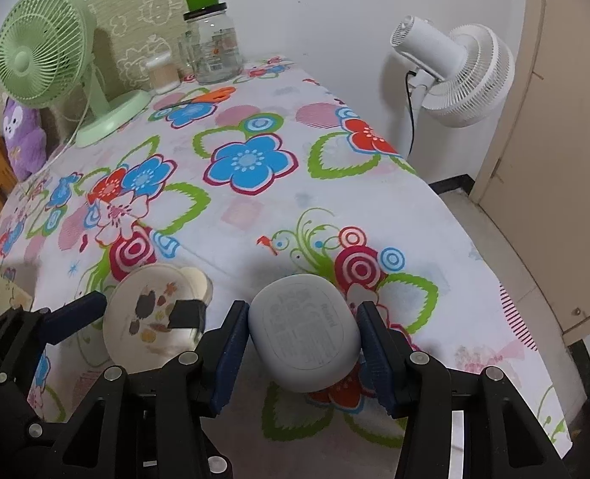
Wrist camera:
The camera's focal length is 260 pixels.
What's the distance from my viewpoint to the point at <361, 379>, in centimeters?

The camera is 11.0 cm from the point at <361, 379>.

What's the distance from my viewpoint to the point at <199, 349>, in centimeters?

The camera is 8.3 cm from the point at <199, 349>.

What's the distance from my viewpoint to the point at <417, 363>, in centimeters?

The camera is 7.0 cm from the point at <417, 363>.

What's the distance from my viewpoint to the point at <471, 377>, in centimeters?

The camera is 6.4 cm from the point at <471, 377>.

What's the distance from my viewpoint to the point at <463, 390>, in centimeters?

The camera is 5.9 cm from the point at <463, 390>.

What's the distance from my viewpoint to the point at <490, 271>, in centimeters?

The camera is 13.4 cm from the point at <490, 271>.

